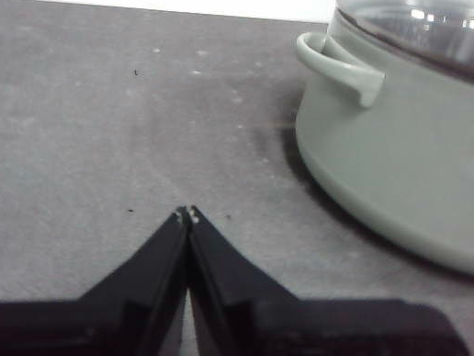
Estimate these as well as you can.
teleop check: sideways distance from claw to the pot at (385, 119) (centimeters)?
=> It's 12.4 cm right.
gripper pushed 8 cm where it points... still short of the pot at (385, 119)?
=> Yes.
